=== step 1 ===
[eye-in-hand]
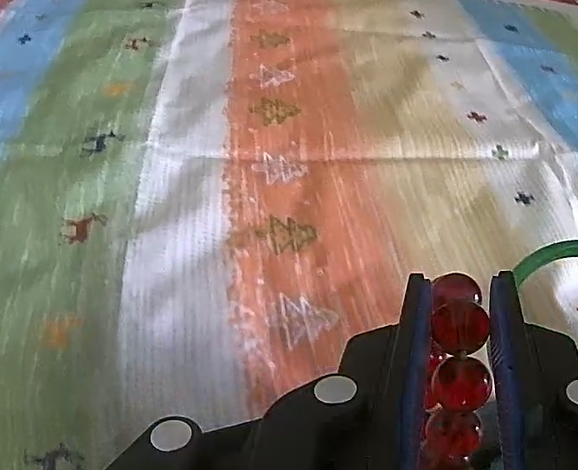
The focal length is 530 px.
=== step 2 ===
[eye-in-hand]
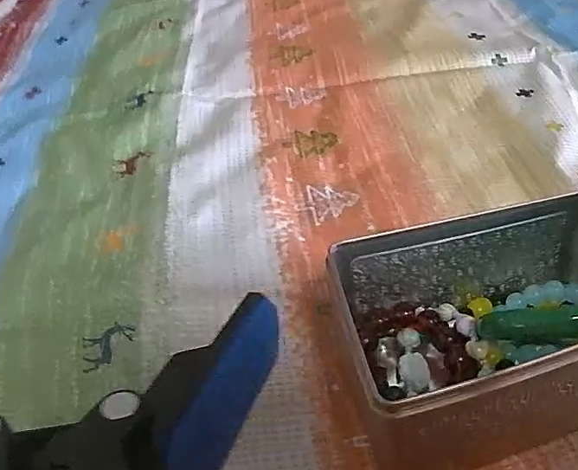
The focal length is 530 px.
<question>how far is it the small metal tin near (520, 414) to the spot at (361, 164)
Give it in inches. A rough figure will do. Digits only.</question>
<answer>9</answer>
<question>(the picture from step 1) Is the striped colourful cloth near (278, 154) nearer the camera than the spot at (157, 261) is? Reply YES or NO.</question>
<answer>NO</answer>
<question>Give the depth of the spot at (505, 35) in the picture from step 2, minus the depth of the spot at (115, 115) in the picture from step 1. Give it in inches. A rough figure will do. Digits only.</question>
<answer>3</answer>
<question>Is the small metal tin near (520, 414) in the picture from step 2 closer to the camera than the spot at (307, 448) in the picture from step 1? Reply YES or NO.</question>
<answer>NO</answer>
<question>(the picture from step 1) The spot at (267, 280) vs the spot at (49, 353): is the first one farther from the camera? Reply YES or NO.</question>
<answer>YES</answer>
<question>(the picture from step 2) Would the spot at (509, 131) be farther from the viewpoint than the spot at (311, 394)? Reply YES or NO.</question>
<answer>YES</answer>
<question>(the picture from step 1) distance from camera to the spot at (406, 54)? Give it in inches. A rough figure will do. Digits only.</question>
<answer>22</answer>
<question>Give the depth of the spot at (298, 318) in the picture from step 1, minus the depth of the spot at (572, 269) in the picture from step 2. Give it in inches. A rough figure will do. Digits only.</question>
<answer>2</answer>
